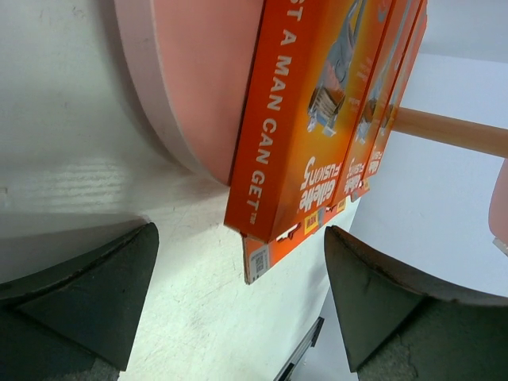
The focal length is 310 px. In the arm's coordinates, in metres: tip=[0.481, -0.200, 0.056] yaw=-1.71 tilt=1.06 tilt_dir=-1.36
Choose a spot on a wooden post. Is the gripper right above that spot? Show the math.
Wooden post: at (487, 139)
Spot straight below the gripper: (241, 229)
Error right in the picture ≈ 0.301 m
Error up in the picture ≈ -0.038 m (measured in the arm's xy plane; from this camera angle, the point appears above the landing spot)
Picture right, in the arm's axes = (cos(yaw), sin(yaw)) = (cos(-1.71), sin(-1.71)) = (-0.139, -0.990)
Picture up, in the arm's axes = (-sin(yaw), cos(yaw)) = (0.990, -0.139)
Move = error right × picture right + error up × picture up = 0.301 × (-0.139, -0.990) + (-0.038) × (0.990, -0.139) = (-0.079, -0.293) m
New position = tip + move = (0.481, -0.200) + (-0.079, -0.293) = (0.402, -0.493) m
Distance to move = √((-0.079)² + (-0.293)²) = 0.303 m
Lined up (within 0.02 m)? 0.303 ≥ 0.02, so no
